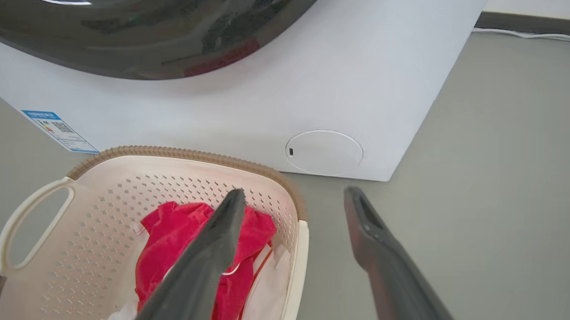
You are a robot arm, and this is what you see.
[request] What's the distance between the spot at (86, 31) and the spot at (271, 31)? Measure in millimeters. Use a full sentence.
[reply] Measured point to point, the spot at (86, 31) and the spot at (271, 31) are 172 millimeters apart.
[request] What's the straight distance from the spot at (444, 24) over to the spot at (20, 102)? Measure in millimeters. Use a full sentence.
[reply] Between the spot at (444, 24) and the spot at (20, 102), the distance is 559 millimeters.
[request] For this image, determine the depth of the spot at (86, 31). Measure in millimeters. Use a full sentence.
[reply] The spot at (86, 31) lies at roughly 215 millimeters from the camera.
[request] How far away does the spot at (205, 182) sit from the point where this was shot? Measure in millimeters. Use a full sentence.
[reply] The camera's distance to the spot at (205, 182) comes out to 331 millimeters.
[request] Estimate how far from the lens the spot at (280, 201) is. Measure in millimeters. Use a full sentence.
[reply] Along the camera's viewing axis, the spot at (280, 201) is 299 millimeters out.
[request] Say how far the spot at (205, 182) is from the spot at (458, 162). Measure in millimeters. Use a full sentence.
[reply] The Euclidean distance from the spot at (205, 182) to the spot at (458, 162) measures 426 millimeters.
